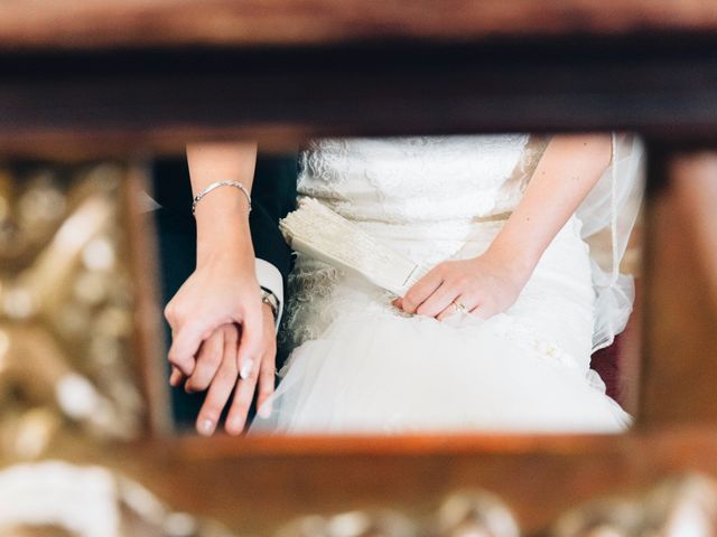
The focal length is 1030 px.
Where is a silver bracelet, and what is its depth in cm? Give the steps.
Pixel: (217, 186)
Edges: (194, 197), (245, 188)
Span in pixels = √((245 - 194)² + (197 - 188)²) = 52 px
Physical span ≈ 6.2 cm
Depth = focal length · physical span / span in pixels = 1030 · 6.2 / 52 = 122.8 cm
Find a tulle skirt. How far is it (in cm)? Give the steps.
Pixel: (452, 361)
Edges: (277, 388), (589, 341)
Span in pixels = √((589 - 277)² + (388 - 341)²) = 316 px
Physical span ≈ 33.7 cm
Depth = focal length · physical span / span in pixels = 1030 · 33.7 / 316 = 109.8 cm
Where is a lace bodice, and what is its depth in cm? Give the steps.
Pixel: (406, 206)
Edges: (289, 280), (538, 137)
Span in pixels = √((538 - 289)² + (280 - 137)²) = 287 px
Physical span ≈ 37.9 cm
Depth = focal length · physical span / span in pixels = 1030 · 37.9 / 287 = 136.0 cm
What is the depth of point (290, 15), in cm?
67.2
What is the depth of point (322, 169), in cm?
139.8
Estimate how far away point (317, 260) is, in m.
1.315
